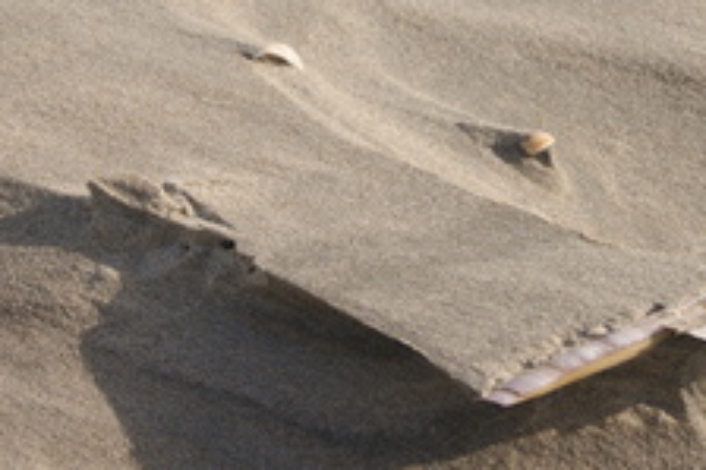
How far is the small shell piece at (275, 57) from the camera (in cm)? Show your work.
Opposite edges: (248, 52), (303, 64)
Actual size ≈ 2.4 cm
Apparent size = √((303 − 248)² + (64 − 52)²) = 56 px
Focal length ≈ 2700 px
Distance = focal length × actual size / apparent size = 2700 × 2.4 / 56 = 115.7 cm
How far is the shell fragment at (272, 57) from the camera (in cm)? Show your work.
Opposite edges: (248, 52), (303, 64)
Actual size ≈ 2.4 cm
Apparent size = √((303 − 248)² + (64 − 52)²) = 56 px
Distance = focal length × actual size / apparent size = 2700 × 2.4 / 56 = 115.7 cm
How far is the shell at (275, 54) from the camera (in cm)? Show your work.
Opposite edges: (248, 52), (303, 64)
Actual size ≈ 2.4 cm
Apparent size = √((303 − 248)² + (64 − 52)²) = 56 px
Distance = focal length × actual size / apparent size = 2700 × 2.4 / 56 = 115.7 cm
